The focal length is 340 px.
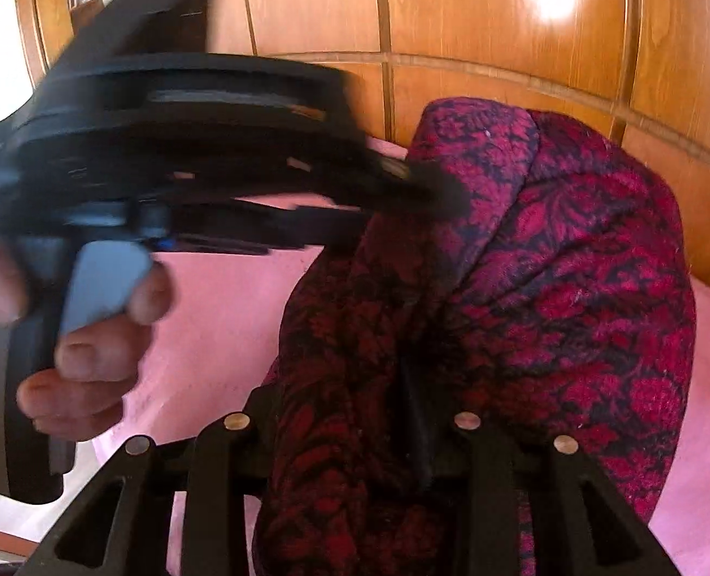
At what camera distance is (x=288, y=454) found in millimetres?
74

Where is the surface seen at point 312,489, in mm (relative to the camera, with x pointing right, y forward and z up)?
(-10, 69, -48)

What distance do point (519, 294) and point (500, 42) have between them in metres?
0.407

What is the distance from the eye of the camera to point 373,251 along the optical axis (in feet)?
0.411

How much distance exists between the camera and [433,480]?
0.227 feet

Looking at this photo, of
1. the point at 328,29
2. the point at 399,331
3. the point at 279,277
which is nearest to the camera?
the point at 399,331

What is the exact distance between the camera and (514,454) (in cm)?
7.3

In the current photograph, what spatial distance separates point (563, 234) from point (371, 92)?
0.494m

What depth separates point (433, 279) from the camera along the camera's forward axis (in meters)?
0.125

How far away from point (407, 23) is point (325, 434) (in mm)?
533

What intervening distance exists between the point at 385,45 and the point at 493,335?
50.2 centimetres

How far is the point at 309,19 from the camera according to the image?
1.487ft

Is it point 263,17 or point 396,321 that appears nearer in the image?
point 396,321

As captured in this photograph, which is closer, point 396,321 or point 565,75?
point 396,321

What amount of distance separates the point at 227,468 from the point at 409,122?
1.851ft

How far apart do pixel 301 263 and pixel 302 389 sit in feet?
0.636

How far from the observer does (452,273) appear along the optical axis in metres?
0.126

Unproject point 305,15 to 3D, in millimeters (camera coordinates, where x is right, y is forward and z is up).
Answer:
(-86, 450, 491)

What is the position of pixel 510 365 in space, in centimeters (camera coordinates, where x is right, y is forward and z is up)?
(6.6, 12.9, -3.3)

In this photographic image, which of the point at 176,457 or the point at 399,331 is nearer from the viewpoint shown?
the point at 176,457

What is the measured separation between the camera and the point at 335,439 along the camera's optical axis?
0.080 meters

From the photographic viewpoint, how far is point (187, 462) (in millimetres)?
70

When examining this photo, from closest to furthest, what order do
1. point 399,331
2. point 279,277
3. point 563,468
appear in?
point 563,468
point 399,331
point 279,277
